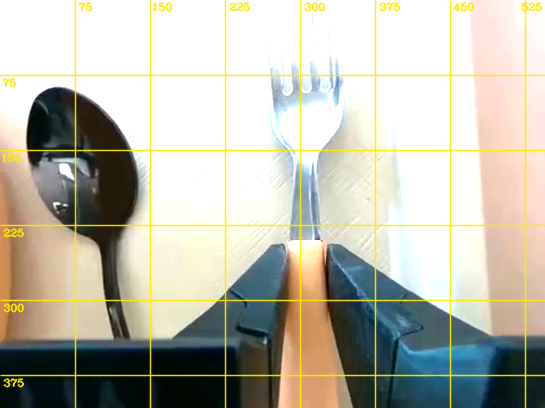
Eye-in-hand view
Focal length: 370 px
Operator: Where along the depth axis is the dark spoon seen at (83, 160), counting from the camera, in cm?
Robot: 12.7
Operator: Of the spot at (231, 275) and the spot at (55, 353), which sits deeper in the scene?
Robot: spot at (231, 275)
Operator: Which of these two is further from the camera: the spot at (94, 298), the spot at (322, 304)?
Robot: spot at (94, 298)
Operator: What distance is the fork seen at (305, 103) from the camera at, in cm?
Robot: 12.2
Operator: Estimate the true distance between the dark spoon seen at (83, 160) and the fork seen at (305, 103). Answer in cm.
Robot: 7.8
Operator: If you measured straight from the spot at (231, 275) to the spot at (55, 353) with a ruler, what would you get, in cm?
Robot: 9.3
